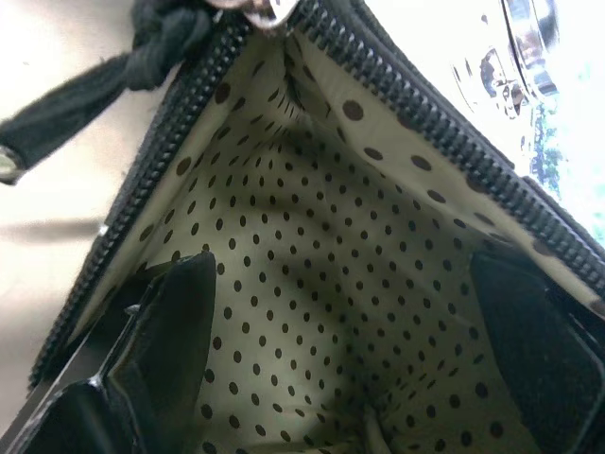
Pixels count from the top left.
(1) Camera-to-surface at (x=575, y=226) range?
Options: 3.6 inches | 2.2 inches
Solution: 2.2 inches
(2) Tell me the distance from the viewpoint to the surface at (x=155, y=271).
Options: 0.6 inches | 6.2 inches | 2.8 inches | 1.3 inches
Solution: 2.8 inches
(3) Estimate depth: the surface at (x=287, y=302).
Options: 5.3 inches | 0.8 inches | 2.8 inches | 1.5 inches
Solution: 5.3 inches
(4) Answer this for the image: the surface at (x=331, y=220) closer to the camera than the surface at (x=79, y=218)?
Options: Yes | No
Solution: No
